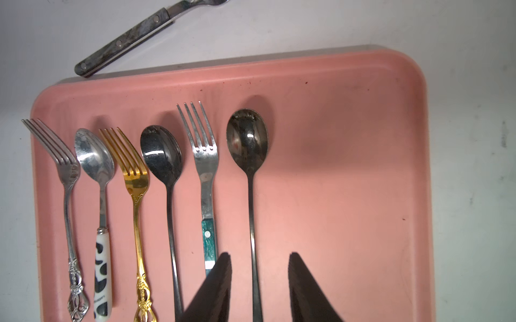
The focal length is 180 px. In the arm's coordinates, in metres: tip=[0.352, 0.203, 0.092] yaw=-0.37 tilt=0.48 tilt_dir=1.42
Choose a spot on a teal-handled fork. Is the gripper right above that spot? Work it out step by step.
Teal-handled fork: at (206, 167)
Going straight down, the gripper lands at: (268, 215)
Error right in the image ≈ -0.062 m
Error up in the image ≈ 0.043 m
Image right, in the arm's axes = (cos(yaw), sin(yaw)) = (cos(-0.37), sin(-0.37)) = (0.932, -0.362)
Image up, in the arm's axes = (-sin(yaw), cos(yaw)) = (0.362, 0.932)
Move = error right × image right + error up × image up = -0.062 × (0.932, -0.362) + 0.043 × (0.362, 0.932) = (-0.042, 0.063) m
Goal = tip + move = (0.352, 0.203) + (-0.042, 0.063) = (0.310, 0.266) m
Length of the move = √((-0.042)² + 0.063²) = 0.076 m
Lined up (within 0.02 m)? 0.076 ≥ 0.02, so no
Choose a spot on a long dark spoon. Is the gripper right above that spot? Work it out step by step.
Long dark spoon: at (247, 136)
Going straight down, the gripper lands at: (268, 215)
Error right in the image ≈ -0.017 m
Error up in the image ≈ 0.069 m
Image right, in the arm's axes = (cos(yaw), sin(yaw)) = (cos(-0.37), sin(-0.37)) = (0.932, -0.362)
Image up, in the arm's axes = (-sin(yaw), cos(yaw)) = (0.362, 0.932)
Move = error right × image right + error up × image up = -0.017 × (0.932, -0.362) + 0.069 × (0.362, 0.932) = (0.009, 0.070) m
Goal = tip + move = (0.352, 0.203) + (0.009, 0.070) = (0.361, 0.273) m
Length of the move = √(0.009² + 0.070²) = 0.071 m
Lined up (within 0.02 m)? 0.071 ≥ 0.02, so no
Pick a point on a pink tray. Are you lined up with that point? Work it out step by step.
Pink tray: at (348, 195)
Going straight down, the gripper lands at: (268, 215)
Error right in the image ≈ 0.075 m
Error up in the image ≈ 0.020 m
Image right, in the arm's axes = (cos(yaw), sin(yaw)) = (cos(-0.37), sin(-0.37)) = (0.932, -0.362)
Image up, in the arm's axes = (-sin(yaw), cos(yaw)) = (0.362, 0.932)
Move = error right × image right + error up × image up = 0.075 × (0.932, -0.362) + 0.020 × (0.362, 0.932) = (0.077, -0.009) m
Goal = tip + move = (0.352, 0.203) + (0.077, -0.009) = (0.429, 0.194) m
Length of the move = √(0.077² + (-0.009)²) = 0.078 m
Lined up (within 0.02 m)? 0.078 ≥ 0.02, so no
